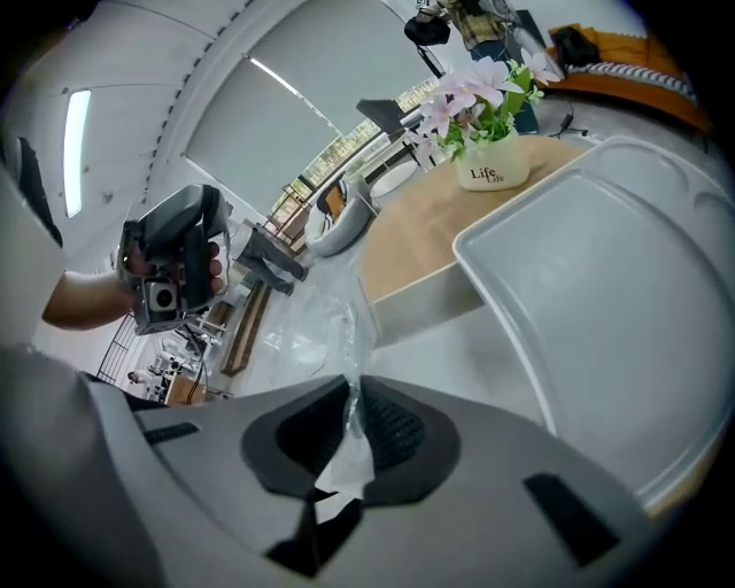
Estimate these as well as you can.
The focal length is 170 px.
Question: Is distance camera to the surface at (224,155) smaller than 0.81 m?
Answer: Nope.

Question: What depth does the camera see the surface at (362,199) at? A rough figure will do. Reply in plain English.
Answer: Estimated at 1.5 m.

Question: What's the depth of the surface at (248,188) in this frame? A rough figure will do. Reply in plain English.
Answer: Estimated at 2.3 m.

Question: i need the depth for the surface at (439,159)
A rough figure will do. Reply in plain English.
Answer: Its depth is about 1.5 m.

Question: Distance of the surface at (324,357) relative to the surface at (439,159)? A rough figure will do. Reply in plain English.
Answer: About 2.2 m, straight-line.

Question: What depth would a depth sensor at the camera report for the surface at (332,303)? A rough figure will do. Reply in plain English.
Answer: Close to 1.4 m.

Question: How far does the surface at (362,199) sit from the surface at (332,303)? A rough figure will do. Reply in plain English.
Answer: The distance is about 1.0 m.

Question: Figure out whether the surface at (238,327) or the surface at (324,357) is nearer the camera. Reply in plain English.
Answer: The surface at (324,357).

